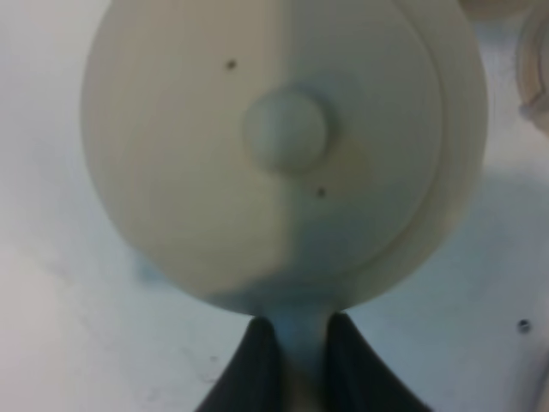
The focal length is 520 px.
Does pixel <4, 57> lie beyond 10 cm of the camera? (Y/N)
Y
is pixel <111, 320> behind pixel <352, 340> depth-wise
(Y/N)
Y
Distance of pixel <119, 383> from the lens? Tell me briefly.
Roughly 20 cm from the viewpoint.
Could you estimate how much farther pixel <530, 330> is from the camera than pixel <93, 229>? Tell me briefly.
That's about 4 cm.
Can you tell how far pixel <153, 366> is from the camera? Tell me briefly.
Roughly 20 cm.
